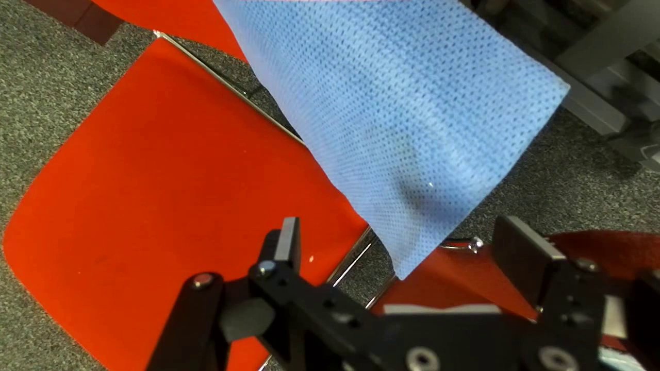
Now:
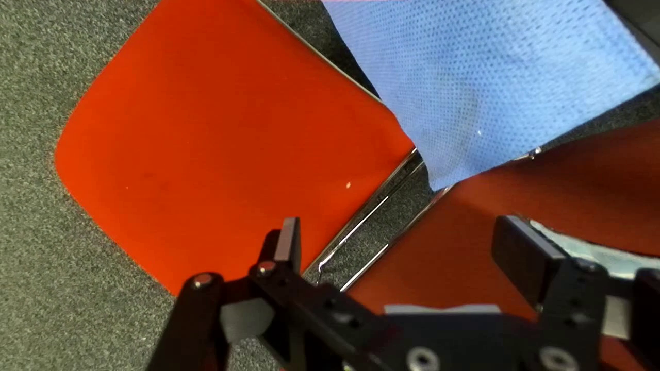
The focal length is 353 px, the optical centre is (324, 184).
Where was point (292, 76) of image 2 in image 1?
[250, 149]
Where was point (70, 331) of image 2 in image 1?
out of view
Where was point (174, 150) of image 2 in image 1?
[130, 230]
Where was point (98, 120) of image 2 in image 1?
[50, 202]
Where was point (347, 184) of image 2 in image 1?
[311, 258]
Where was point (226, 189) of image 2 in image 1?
[185, 268]
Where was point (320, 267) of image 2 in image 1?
hidden
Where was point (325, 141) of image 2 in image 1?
[285, 214]
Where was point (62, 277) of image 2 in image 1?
[19, 358]
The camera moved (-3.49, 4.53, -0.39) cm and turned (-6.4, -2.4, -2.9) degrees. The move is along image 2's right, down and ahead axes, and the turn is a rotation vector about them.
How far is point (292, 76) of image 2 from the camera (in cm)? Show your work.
In image 1: (250, 149)
Lens distortion: small
Without the rotation = (250, 149) rotated by (6.4, 2.4, 2.9) degrees = (267, 106)
Disparity in y = 106 − 76 = 30 px
Pixels from centre = 106 − 184 = -78 px
Depth = (focal length × move down − pixels from centre × move ahead) / disparity = (353 × 4.53 − (-78) × (-0.39)) / 30 = (1599.09 − 30.42) / 30 = 1568.67 / 30 = 52.3 cm
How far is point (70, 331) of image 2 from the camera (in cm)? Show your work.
In image 1: out of view, so can't triangulate
Estimated depth ≈ 110.2 cm
